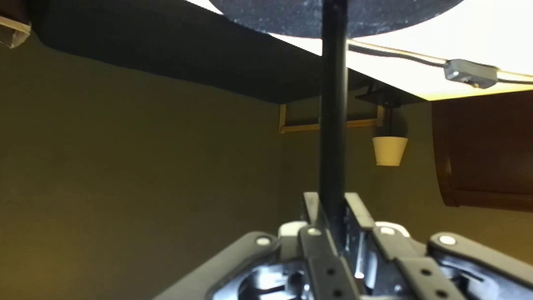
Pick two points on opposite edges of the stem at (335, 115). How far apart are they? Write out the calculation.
True size: about 1.2 cm
Edge pixels: (320, 115), (346, 115)
Size in pixels = 346 - 320 = 26 px
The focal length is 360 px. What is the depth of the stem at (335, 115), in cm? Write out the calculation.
Distance = focal length * true size / size in pixels = 360 * 1.2 / 26 = 16.6 cm
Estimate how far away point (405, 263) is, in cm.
10.2
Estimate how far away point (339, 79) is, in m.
0.160
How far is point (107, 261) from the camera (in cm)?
244.8
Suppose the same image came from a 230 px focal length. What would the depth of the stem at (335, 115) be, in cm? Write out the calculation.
Distance = focal length * true size / size in pixels = 230 * 1.2 / 26 = 10.6 cm
